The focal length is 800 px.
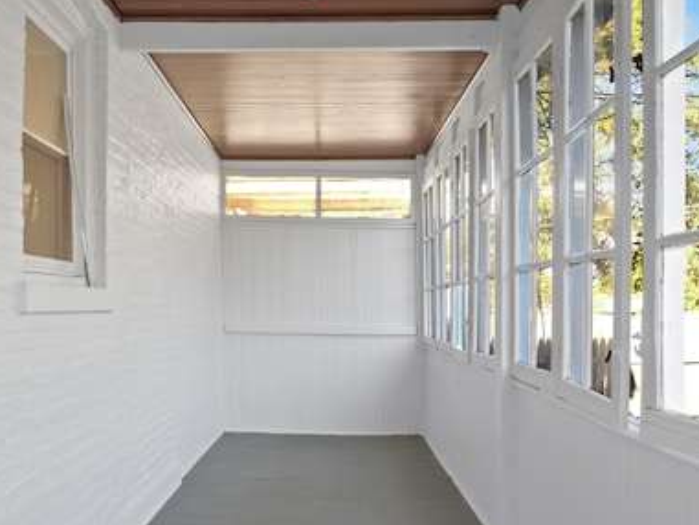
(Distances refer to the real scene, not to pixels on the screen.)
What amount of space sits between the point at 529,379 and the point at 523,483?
0.53 metres

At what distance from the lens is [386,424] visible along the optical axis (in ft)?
26.0

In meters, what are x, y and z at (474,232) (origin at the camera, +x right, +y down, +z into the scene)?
(0.83, -0.20, 5.37)

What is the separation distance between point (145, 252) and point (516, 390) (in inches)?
88.9

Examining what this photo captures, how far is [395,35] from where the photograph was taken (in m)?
4.15

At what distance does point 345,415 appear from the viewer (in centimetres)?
793

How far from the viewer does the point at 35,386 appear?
2.91 meters

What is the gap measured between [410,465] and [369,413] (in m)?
1.58

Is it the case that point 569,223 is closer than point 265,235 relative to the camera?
Yes

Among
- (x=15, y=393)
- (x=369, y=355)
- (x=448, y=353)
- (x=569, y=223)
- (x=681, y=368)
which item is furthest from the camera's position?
(x=369, y=355)

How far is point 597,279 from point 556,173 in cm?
63

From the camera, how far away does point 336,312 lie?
7984mm

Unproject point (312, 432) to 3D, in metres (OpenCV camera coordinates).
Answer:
(-0.37, 1.68, 7.89)

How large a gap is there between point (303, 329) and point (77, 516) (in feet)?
15.1

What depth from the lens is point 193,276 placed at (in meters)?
6.40

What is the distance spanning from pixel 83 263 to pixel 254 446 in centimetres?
384

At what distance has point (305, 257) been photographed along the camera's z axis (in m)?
8.00

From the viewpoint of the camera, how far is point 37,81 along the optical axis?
3.28 metres

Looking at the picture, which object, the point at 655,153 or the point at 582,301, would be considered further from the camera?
the point at 582,301

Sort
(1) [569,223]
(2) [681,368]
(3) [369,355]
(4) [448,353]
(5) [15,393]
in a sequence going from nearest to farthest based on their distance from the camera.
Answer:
(2) [681,368] < (5) [15,393] < (1) [569,223] < (4) [448,353] < (3) [369,355]

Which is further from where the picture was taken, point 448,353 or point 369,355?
point 369,355

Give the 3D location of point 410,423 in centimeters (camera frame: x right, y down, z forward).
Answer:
(59, 159, 794)

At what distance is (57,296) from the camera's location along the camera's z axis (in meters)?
3.05
